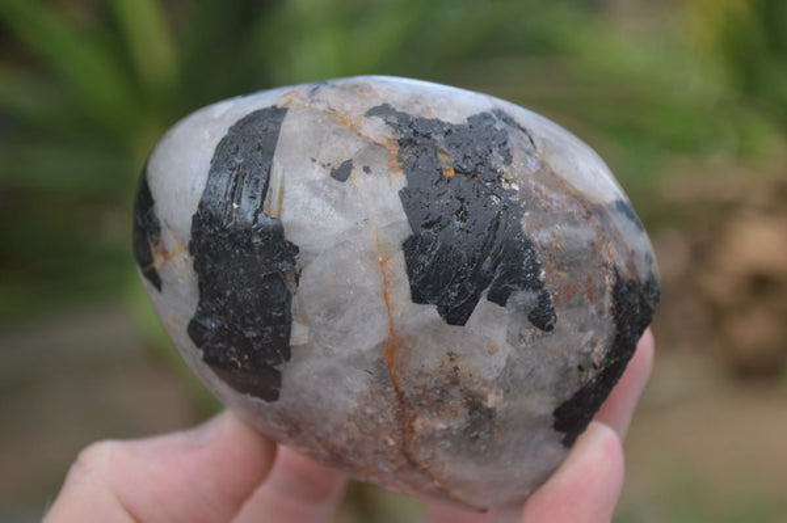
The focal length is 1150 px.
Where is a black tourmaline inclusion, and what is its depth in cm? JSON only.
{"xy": [243, 261], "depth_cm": 19.1}
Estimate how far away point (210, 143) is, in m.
0.20
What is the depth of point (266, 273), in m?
0.19
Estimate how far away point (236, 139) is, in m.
0.20
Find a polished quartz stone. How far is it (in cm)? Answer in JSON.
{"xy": [398, 278], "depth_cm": 18.7}
